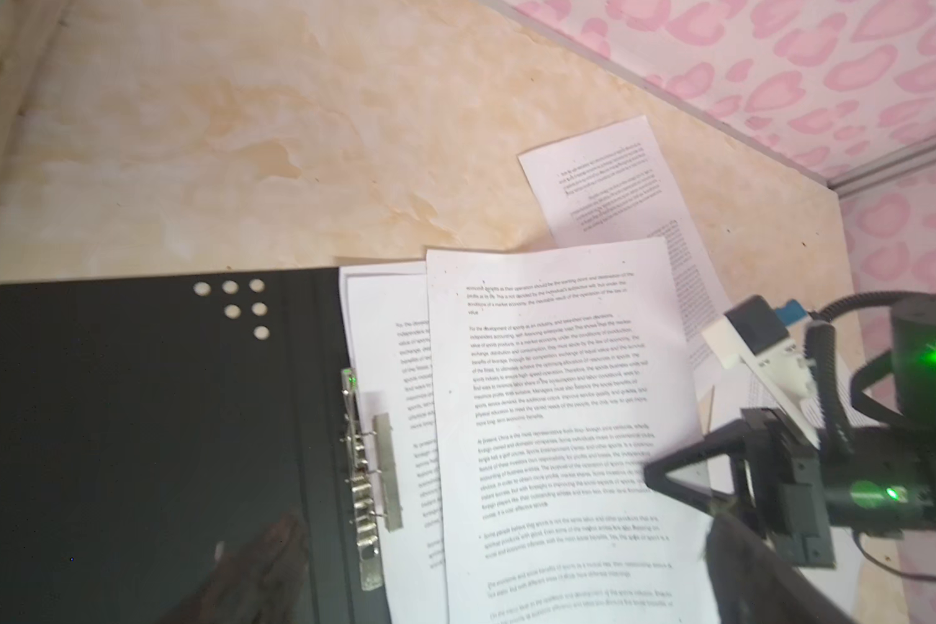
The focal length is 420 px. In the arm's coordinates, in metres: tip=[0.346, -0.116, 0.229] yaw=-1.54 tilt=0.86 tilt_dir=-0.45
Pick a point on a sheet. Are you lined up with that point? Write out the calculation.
Sheet: pixel (565, 393)
Spot straight below the gripper: (341, 462)
Offset right in the image ≈ 0.160 m
Offset up in the image ≈ 0.044 m
Image right, in the arm's axes = (cos(yaw), sin(yaw)) = (cos(-1.54), sin(-1.54)) = (0.031, -1.000)
Image up, in the arm's axes = (-sin(yaw), cos(yaw)) = (1.000, 0.031)
Move = offset right * image right + offset up * image up = 0.160 * (0.031, -1.000) + 0.044 * (1.000, 0.031) = (0.049, -0.159) m
Target = tip + move = (0.346, -0.116) + (0.049, -0.159) = (0.395, -0.275) m
Length of the move = sqrt(0.049^2 + (-0.159)^2) = 0.166 m
Lined up (within 0.02 m)? 0.166 >= 0.02, so no
